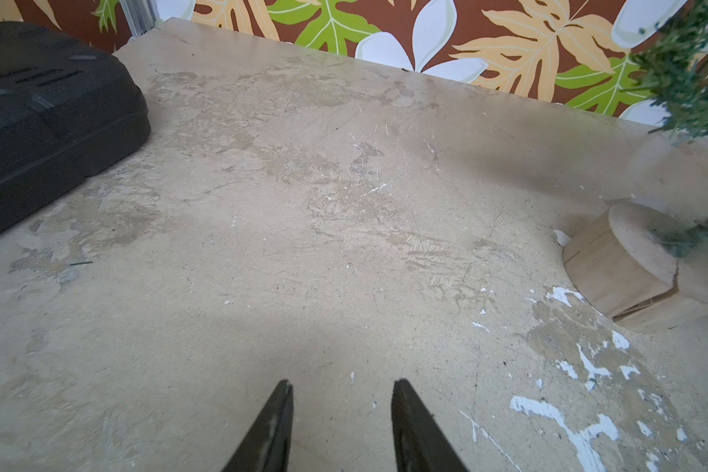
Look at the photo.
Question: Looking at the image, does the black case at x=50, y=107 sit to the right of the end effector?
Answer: no

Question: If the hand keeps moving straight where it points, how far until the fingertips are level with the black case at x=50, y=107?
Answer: roughly 5.6 in

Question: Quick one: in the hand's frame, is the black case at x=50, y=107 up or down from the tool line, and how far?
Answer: up by 3.2 in

